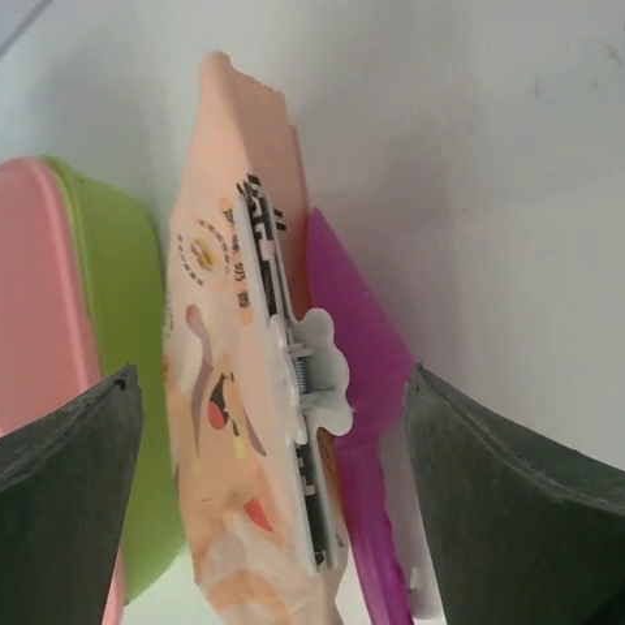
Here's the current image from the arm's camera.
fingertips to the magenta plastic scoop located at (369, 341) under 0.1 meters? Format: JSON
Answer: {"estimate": false}
